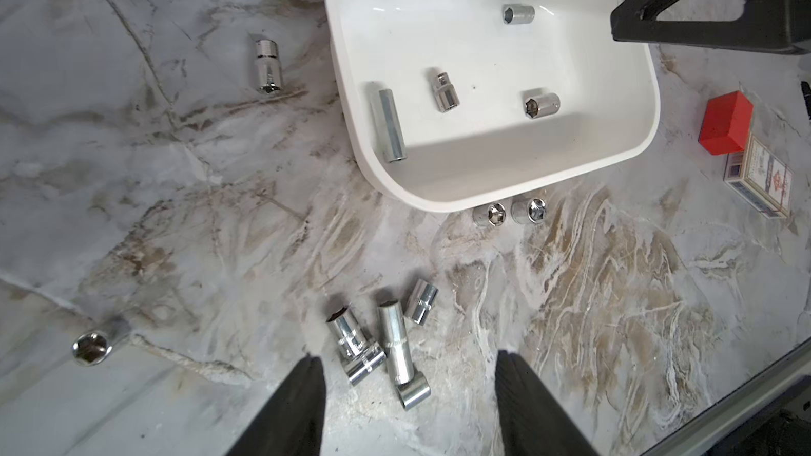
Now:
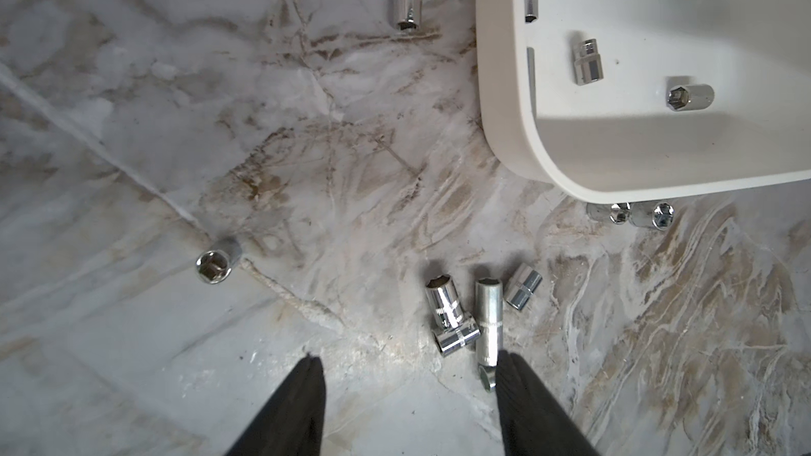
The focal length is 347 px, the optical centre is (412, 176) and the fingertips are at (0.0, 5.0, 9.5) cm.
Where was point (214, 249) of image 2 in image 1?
[93, 331]
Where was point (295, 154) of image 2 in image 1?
[176, 223]
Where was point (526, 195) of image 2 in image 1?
[413, 217]
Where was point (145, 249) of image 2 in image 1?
[22, 348]
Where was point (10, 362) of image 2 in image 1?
out of view
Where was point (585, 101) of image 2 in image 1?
[451, 124]
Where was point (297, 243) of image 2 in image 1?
[189, 308]
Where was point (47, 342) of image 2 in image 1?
out of view
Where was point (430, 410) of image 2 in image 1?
[354, 443]
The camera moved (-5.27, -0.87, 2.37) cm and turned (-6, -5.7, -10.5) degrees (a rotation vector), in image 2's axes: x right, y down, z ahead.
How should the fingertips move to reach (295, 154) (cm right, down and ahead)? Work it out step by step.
In image 1: (176, 223)
Lens distortion: small
With the camera's turn undone = (176, 223) rotated by (6, 5.7, 10.5) degrees = (223, 147)
Shift in x = 223 - 295 = -72 px
Pixels from centre = 223 - 412 = -189 px
Depth = (focal length * move right - pixels from centre * move ahead) / shift = (347 * (-5.27) - (-189) * 2.37) / (-72) = (-1828.69 - (-447.93)) / (-72) = -1380.76 / (-72) = 19.2 cm
Right of the camera = (x - centre x) * depth / focal length = (295 - 412) * 19.2 / 347 = -6.5 cm
Down from the camera = (y - centre y) * depth / focal length = (154 - 176) * 19.2 / 347 = -1.2 cm
Offset = (right, down, depth) - fingertips = (-6.5, -1.2, 19.2) - (0.0, 5.0, 9.5) = (-6.5, -6.2, 9.7) cm
Between the fingers? no
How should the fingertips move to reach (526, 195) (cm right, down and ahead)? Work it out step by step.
In image 1: (413, 217)
Lens distortion: small
With the camera's turn undone = (413, 217) rotated by (6, 5.7, 10.5) degrees = (443, 183)
Shift in x = 443 - 526 = -83 px
Pixels from centre = 443 - 412 = 31 px
Depth = (focal length * move right - pixels from centre * move ahead) / shift = (347 * (-5.27) - 31 * 2.37) / (-83) = (-1828.69 - 73.47) / (-83) = -1902.16 / (-83) = 22.9 cm
Right of the camera = (x - centre x) * depth / focal length = (526 - 412) * 22.9 / 347 = 7.5 cm
Down from the camera = (y - centre y) * depth / focal length = (195 - 176) * 22.9 / 347 = 1.3 cm
Offset = (right, down, depth) - fingertips = (7.5, 1.3, 22.9) - (0.0, 5.0, 9.5) = (7.5, -3.7, 13.4) cm
Between the fingers? no
